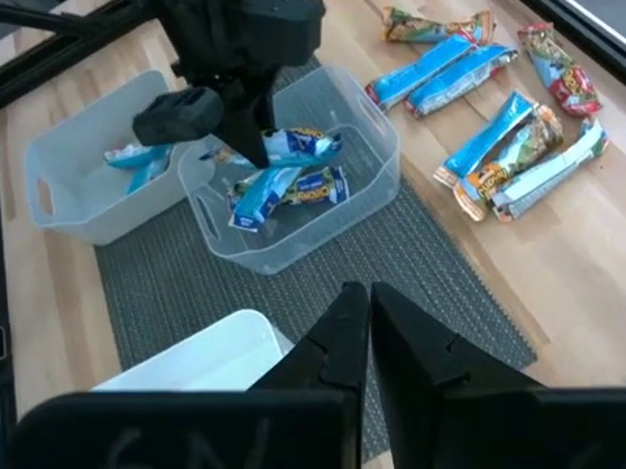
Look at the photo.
Question: Which one is farther, camera-wise: the spot at pixel (625, 310) or the spot at pixel (347, 223)?
Options: the spot at pixel (625, 310) | the spot at pixel (347, 223)
Answer: the spot at pixel (347, 223)

Question: Which one is farther, camera-wise: the spot at pixel (41, 263) or the spot at pixel (325, 107)?
Options: the spot at pixel (325, 107) | the spot at pixel (41, 263)
Answer: the spot at pixel (41, 263)

Question: Would you say the spot at pixel (474, 328) or the spot at pixel (423, 52) is farther from the camera?
Options: the spot at pixel (423, 52) | the spot at pixel (474, 328)
Answer: the spot at pixel (423, 52)

